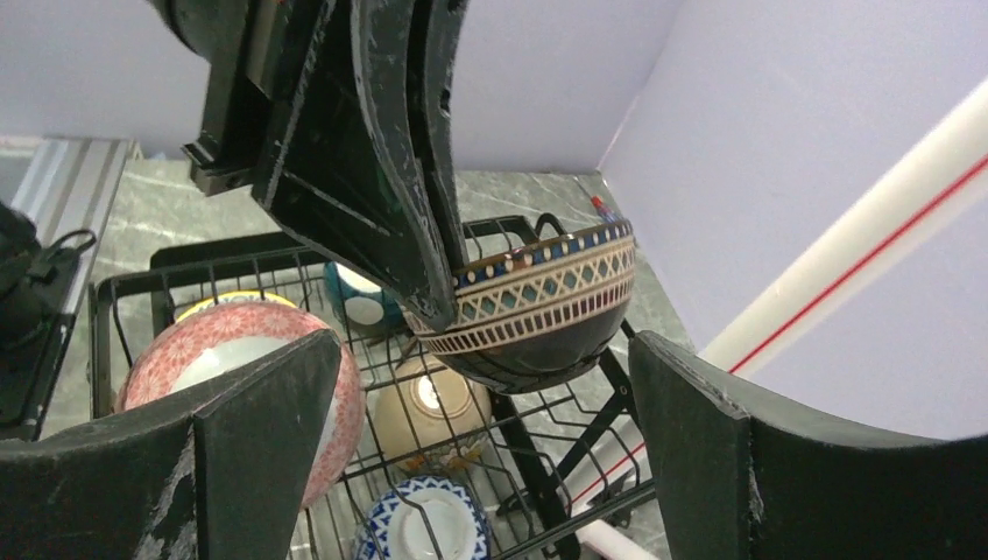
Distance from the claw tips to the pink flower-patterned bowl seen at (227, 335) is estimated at 0.145 m.
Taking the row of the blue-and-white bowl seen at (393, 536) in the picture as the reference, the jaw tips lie above it.
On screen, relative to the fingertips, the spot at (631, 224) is higher.
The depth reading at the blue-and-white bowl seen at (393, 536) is 0.379 m.
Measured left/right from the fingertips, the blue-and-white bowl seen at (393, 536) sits 0.077 m left.
